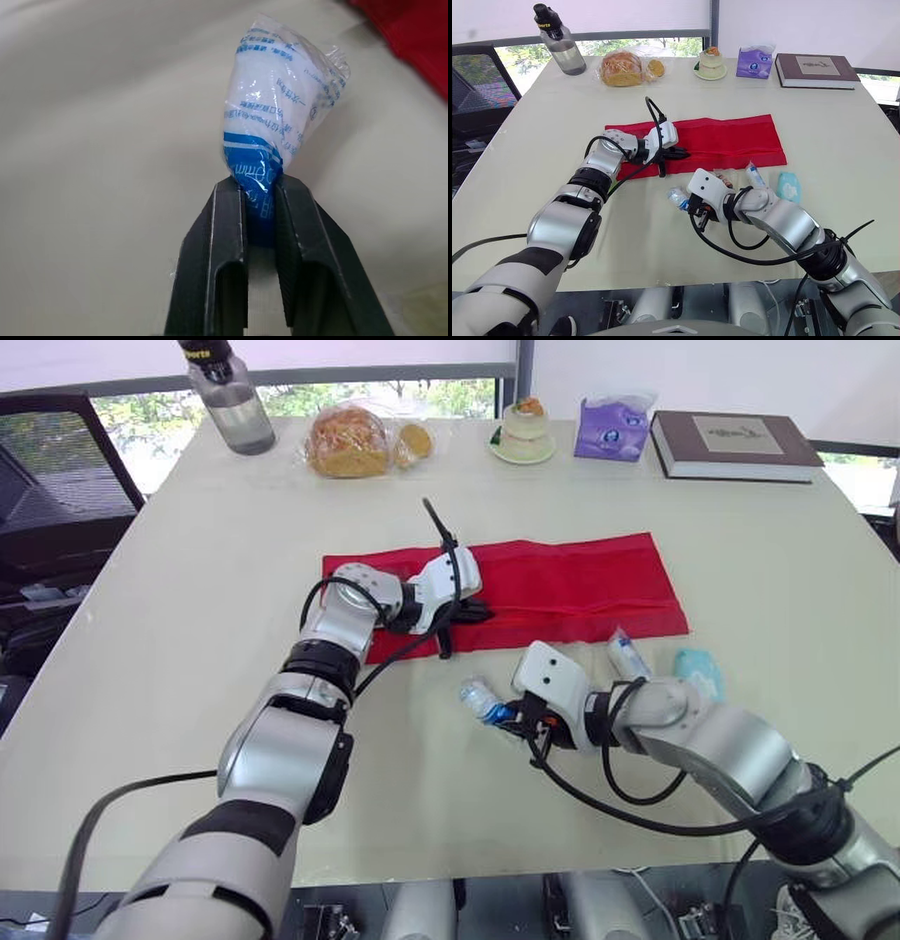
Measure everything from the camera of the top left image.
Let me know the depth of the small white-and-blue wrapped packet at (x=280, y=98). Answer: Maybe 9.0 centimeters.
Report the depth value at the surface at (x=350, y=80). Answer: It's about 12.5 centimeters away.
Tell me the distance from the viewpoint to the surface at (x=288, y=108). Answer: The depth is 9.0 centimeters.
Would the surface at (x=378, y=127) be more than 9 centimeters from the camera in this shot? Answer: Yes.
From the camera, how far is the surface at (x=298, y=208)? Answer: Around 6.9 centimeters.
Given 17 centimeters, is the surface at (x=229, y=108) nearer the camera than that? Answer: Yes.
